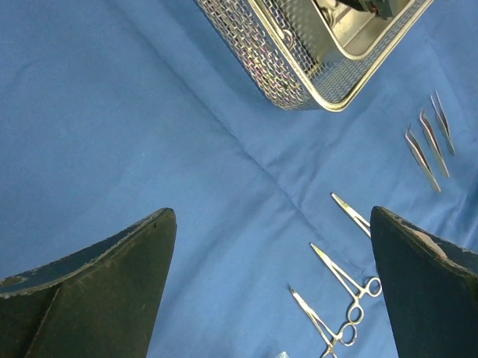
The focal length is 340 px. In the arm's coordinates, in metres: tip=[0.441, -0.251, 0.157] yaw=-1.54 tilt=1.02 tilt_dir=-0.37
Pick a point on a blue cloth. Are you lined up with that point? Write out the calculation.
Blue cloth: pixel (110, 122)
Spot straight below the gripper: (177, 198)
Error right in the picture ≈ -0.049 m
Error up in the picture ≈ 0.056 m
Picture right, in the arm's axes = (cos(yaw), sin(yaw)) = (cos(-1.54), sin(-1.54)) = (0.031, -1.000)
Picture up, in the arm's axes = (-sin(yaw), cos(yaw)) = (1.000, 0.031)
Move = error right * picture right + error up * picture up = -0.049 * (0.031, -1.000) + 0.056 * (1.000, 0.031) = (0.054, 0.051) m
Target = tip + move = (0.441, -0.251) + (0.054, 0.051) = (0.495, -0.200) m
Length of the move = sqrt(0.054^2 + 0.051^2) = 0.074 m
Lined up (within 0.02 m)? 0.074 >= 0.02, so no
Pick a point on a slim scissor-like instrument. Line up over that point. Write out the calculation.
Slim scissor-like instrument: pixel (335, 336)
Spot straight below the gripper: (177, 198)
Error right in the picture ≈ 0.176 m
Error up in the picture ≈ -0.159 m
Picture right, in the arm's axes = (cos(yaw), sin(yaw)) = (cos(-1.54), sin(-1.54)) = (0.031, -1.000)
Picture up, in the arm's axes = (-sin(yaw), cos(yaw)) = (1.000, 0.031)
Move = error right * picture right + error up * picture up = 0.176 * (0.031, -1.000) + (-0.159) * (1.000, 0.031) = (-0.154, -0.181) m
Target = tip + move = (0.441, -0.251) + (-0.154, -0.181) = (0.287, -0.432) m
Length of the move = sqrt((-0.154)^2 + (-0.181)^2) = 0.238 m
Already lined up (within 0.02 m)? 0.238 >= 0.02, so no
